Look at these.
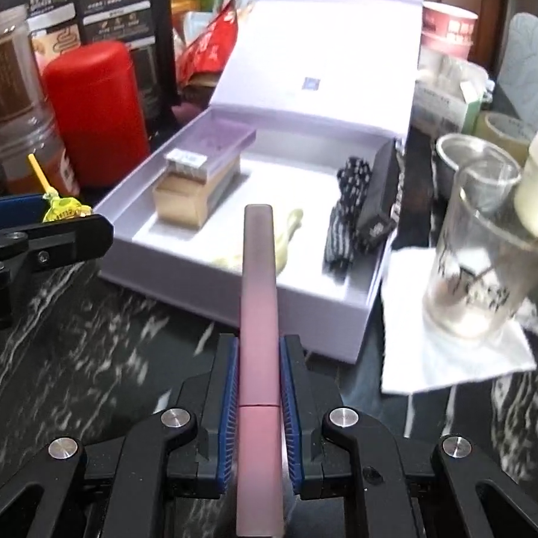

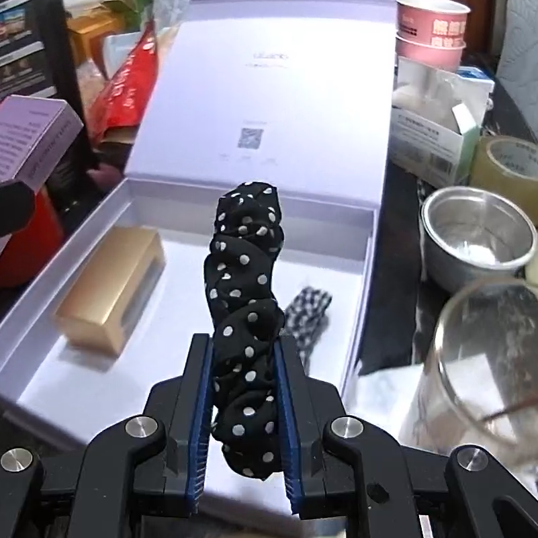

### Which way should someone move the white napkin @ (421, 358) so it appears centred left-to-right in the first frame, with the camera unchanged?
left

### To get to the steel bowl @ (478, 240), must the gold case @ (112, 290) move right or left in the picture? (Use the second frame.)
right

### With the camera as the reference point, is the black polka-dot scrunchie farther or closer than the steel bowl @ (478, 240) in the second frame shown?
closer

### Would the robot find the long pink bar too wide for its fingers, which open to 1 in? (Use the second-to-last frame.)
no

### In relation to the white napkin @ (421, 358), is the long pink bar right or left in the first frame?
left

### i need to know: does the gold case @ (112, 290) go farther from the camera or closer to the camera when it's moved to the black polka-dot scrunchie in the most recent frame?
closer

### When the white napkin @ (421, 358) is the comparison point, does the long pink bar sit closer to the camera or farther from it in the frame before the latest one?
closer

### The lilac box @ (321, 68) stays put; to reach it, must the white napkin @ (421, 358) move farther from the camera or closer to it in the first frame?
farther

